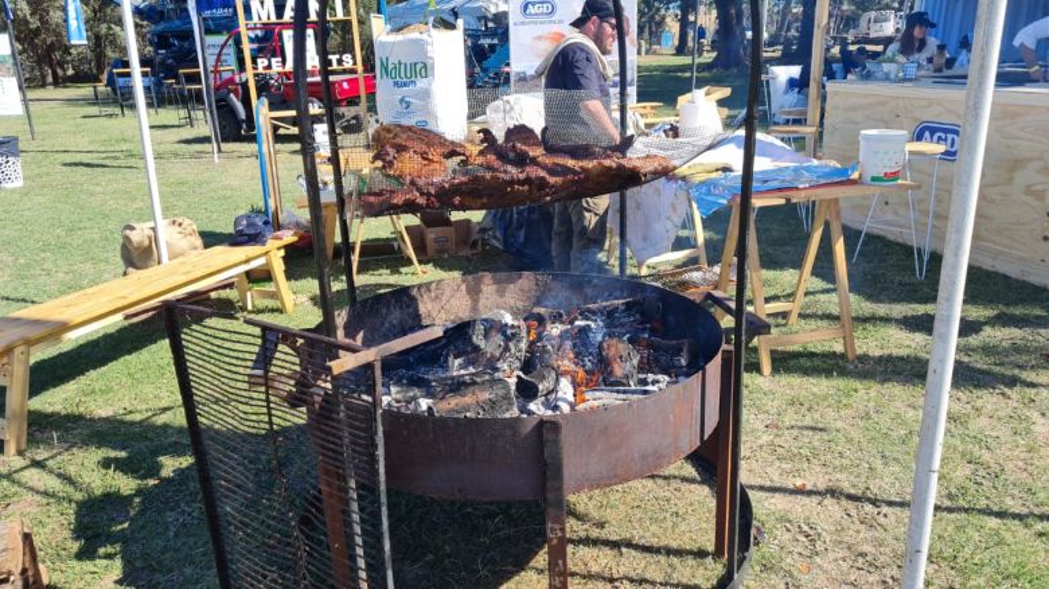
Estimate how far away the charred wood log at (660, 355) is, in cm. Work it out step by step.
Edge pixels: (632, 344), (693, 346)
Physical size ≈ 27.2 cm
Size in pixels = √((693 - 632)² + (346 - 344)²) = 61 px
Focal length ≈ 770 px
Distance = focal length × physical size / size in pixels = 770 × 27.2 / 61 = 343.3 cm
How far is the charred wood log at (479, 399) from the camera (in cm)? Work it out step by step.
Edge pixels: (431, 402), (516, 402)
Physical size ≈ 32.6 cm
Size in pixels = 516 - 431 = 85 px
Distance = focal length × physical size / size in pixels = 770 × 32.6 / 85 = 295.3 cm
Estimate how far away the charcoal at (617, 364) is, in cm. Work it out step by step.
Edge pixels: (618, 337), (618, 386)
Physical size ≈ 21.0 cm
Size in pixels = 386 - 337 = 49 px
Distance = focal length × physical size / size in pixels = 770 × 21.0 / 49 = 330.0 cm
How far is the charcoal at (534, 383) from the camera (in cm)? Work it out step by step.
Edge pixels: (515, 383), (557, 383)
Physical size ≈ 16.8 cm
Size in pixels = 557 - 515 = 42 px
Distance = focal length × physical size / size in pixels = 770 × 16.8 / 42 = 308.0 cm
